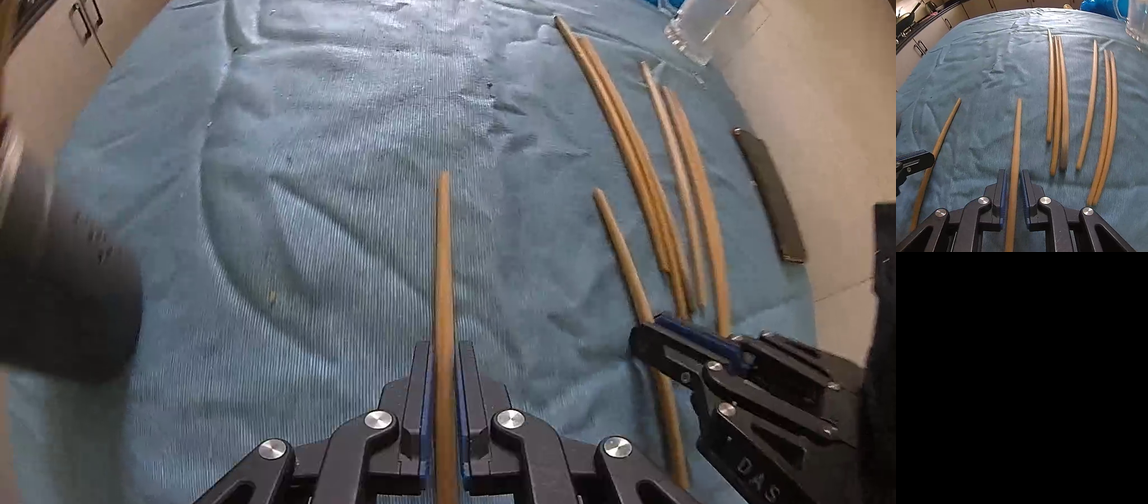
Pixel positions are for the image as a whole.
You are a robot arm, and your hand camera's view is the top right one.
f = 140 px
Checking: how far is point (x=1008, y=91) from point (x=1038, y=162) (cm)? 9.9 centimeters or so.
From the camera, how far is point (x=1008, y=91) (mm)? About 178 millimeters.
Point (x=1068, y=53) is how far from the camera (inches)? Approximately 7.8 inches.
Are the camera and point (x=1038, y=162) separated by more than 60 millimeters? yes
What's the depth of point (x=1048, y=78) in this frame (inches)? Depth: 7.0 inches.
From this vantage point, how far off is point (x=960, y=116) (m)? 0.173 meters or so.
